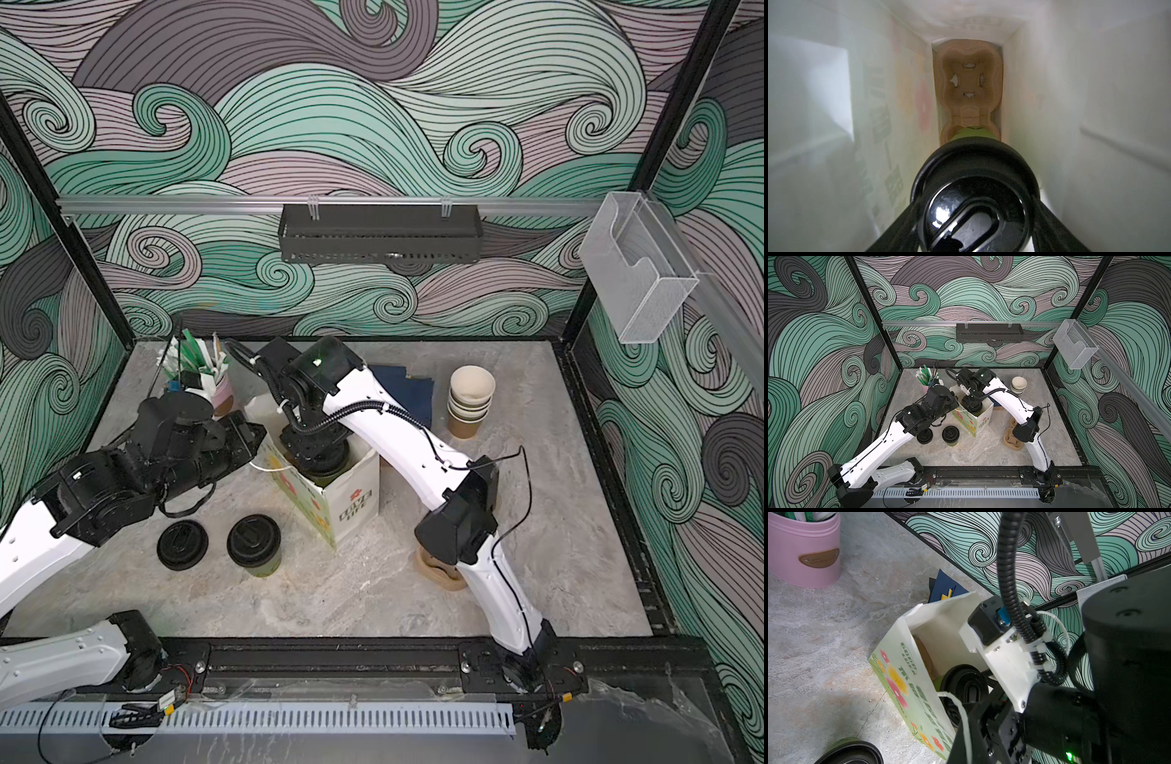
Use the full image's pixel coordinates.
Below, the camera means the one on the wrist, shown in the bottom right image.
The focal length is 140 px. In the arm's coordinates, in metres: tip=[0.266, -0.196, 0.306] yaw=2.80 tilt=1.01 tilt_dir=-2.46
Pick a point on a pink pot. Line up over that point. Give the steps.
Pink pot: pixel (807, 555)
Going straight down, the gripper lands at: (877, 704)
Offset right in the image ~ -0.147 m
Offset up in the image ~ 0.206 m
Image right, in the arm's axes = (cos(yaw), sin(yaw)) = (cos(2.80), sin(2.80)) = (-0.942, 0.335)
Image up, in the arm's axes = (-sin(yaw), cos(yaw)) = (-0.335, -0.942)
Move = offset right * image right + offset up * image up = -0.147 * (-0.942, 0.335) + 0.206 * (-0.335, -0.942) = (0.069, -0.243) m
New position = tip + move = (0.266, -0.196) + (0.069, -0.243) = (0.335, -0.439) m
Distance to move = sqrt(0.069**2 + (-0.243)**2) = 0.253 m
Lined up to begin with (within 0.02 m)? 0.253 >= 0.02, so no
